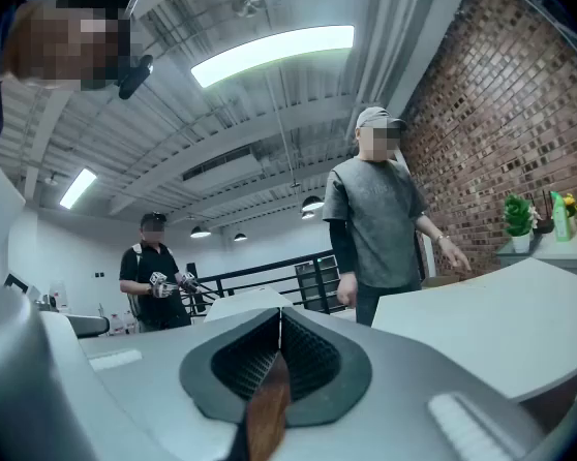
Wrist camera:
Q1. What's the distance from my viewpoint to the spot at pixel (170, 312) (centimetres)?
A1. about 86.9 centimetres

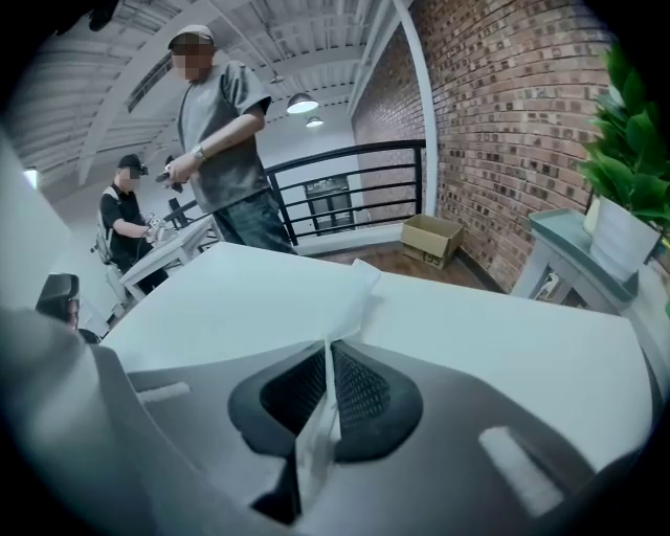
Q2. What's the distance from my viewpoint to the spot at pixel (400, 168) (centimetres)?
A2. about 125.3 centimetres

